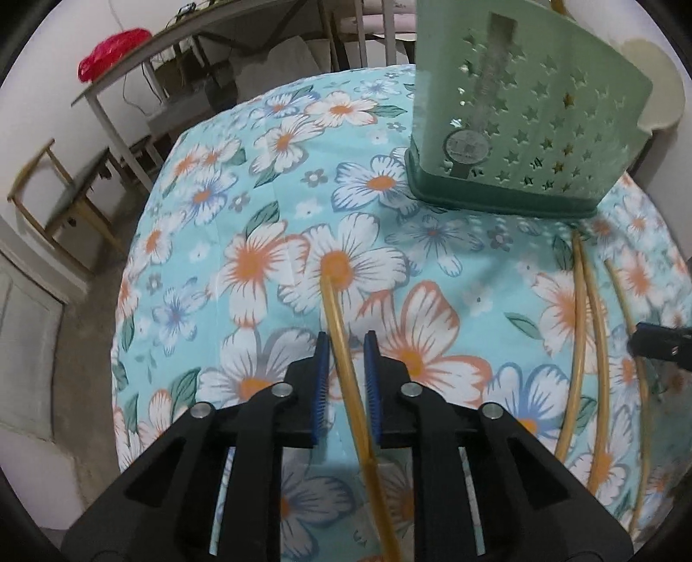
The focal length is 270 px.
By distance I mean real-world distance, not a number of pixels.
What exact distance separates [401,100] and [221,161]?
184 millimetres

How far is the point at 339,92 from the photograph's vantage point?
227mm

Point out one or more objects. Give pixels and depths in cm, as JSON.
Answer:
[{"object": "green holder", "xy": [519, 130], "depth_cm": 10.2}, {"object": "floral cloth", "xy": [260, 260], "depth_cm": 14.7}, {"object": "floral counter", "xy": [433, 242], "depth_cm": 13.7}]

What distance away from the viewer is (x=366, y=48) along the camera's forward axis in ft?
3.659

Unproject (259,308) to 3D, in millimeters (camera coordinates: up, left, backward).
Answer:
(-17, 44, -128)

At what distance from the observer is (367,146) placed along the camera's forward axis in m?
0.186

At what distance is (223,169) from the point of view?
0.674 ft

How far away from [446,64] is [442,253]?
0.096 meters

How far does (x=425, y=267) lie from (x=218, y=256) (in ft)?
0.412

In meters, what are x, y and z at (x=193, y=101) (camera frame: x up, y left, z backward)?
(0.690, 0.613, -0.752)

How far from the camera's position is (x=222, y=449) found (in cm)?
6.0

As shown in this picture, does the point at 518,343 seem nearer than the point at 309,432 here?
No

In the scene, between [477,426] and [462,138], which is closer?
[477,426]

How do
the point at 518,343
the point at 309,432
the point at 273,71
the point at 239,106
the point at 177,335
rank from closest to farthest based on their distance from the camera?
1. the point at 309,432
2. the point at 518,343
3. the point at 177,335
4. the point at 239,106
5. the point at 273,71

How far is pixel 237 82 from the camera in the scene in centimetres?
85.2

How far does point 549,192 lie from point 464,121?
0.280 feet

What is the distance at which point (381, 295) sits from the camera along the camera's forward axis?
12.5 cm

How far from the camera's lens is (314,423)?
0.218 feet
